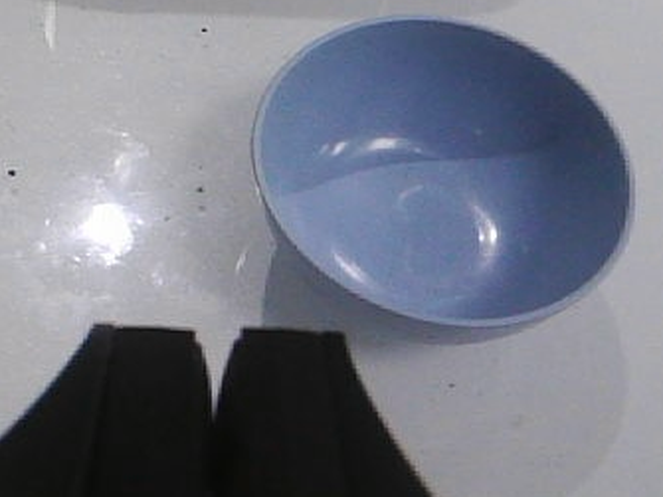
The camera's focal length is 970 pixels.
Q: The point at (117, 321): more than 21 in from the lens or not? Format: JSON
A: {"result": false}
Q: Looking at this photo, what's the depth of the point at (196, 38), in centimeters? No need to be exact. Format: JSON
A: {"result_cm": 44}
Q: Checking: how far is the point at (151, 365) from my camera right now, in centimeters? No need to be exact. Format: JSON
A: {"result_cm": 11}
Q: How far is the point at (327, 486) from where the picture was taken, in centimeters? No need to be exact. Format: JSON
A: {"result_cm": 9}
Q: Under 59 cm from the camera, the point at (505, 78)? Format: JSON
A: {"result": true}
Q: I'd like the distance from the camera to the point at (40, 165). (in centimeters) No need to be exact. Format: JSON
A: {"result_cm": 39}
